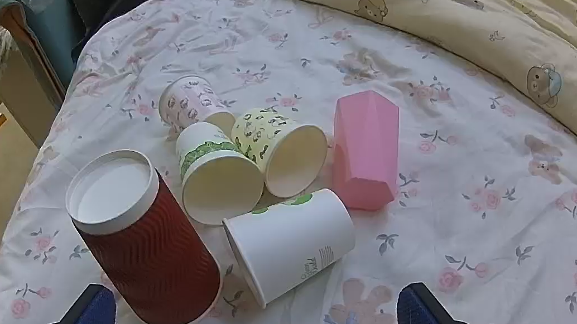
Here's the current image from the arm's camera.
Prompt: If the yellow-patterned cup located at [286, 149] and the red ribbed paper cup located at [125, 214] are sorted by x with reverse=False, which ends up last, the red ribbed paper cup located at [125, 214] or the yellow-patterned cup located at [286, 149]?
Response: the yellow-patterned cup

Prompt: To slide the pink-patterned cup located at [187, 101] horizontally in the image until it touches the yellow-patterned cup located at [286, 149], which way does the pink-patterned cup located at [187, 101] move, right or left?
Response: right

Prompt: Would an on-camera flash light the pink-patterned cup located at [187, 101] more strongly than the red ribbed paper cup located at [125, 214]?
Response: no

